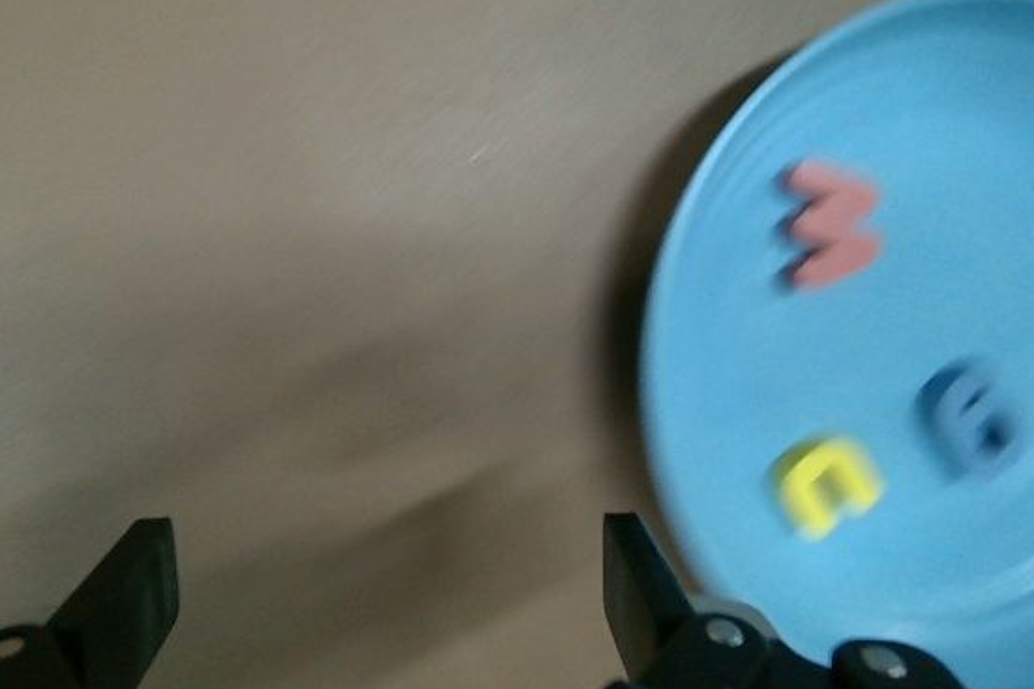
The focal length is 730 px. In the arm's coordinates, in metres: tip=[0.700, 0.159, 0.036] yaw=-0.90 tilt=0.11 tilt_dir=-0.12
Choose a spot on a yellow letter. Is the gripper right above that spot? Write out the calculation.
Yellow letter: at (823, 474)
Where the gripper would land: (387, 469)
Error right in the picture ≈ 0.124 m
Error up in the picture ≈ -0.006 m
Picture right, in the arm's axes = (cos(yaw), sin(yaw)) = (cos(-0.90), sin(-0.90)) = (0.622, -0.783)
Picture up, in the arm's axes = (-sin(yaw), cos(yaw)) = (0.783, 0.622)
Move = error right × picture right + error up × picture up = 0.124 × (0.622, -0.783) + (-0.006) × (0.783, 0.622) = (0.072, -0.101) m
Target = tip + move = (0.700, 0.159) + (0.072, -0.101) = (0.772, 0.058) m
Distance to move = √(0.072² + (-0.101)²) = 0.124 m
Lined up (within 0.02 m)? 0.124 ≥ 0.02, so no
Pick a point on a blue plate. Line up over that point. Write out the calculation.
Blue plate: at (911, 98)
Where the gripper would land: (387, 469)
Error right in the picture ≈ 0.151 m
Error up in the picture ≈ 0.102 m
Picture right, in the arm's axes = (cos(yaw), sin(yaw)) = (cos(-0.90), sin(-0.90)) = (0.622, -0.783)
Picture up, in the arm's axes = (-sin(yaw), cos(yaw)) = (0.783, 0.622)
Move = error right × picture right + error up × picture up = 0.151 × (0.622, -0.783) + 0.102 × (0.783, 0.622) = (0.174, -0.055) m
Target = tip + move = (0.700, 0.159) + (0.174, -0.055) = (0.874, 0.104) m
Distance to move = √(0.174² + (-0.055)²) = 0.182 m
Lined up to begin with (within 0.02 m)? 0.182 ≥ 0.02, so no
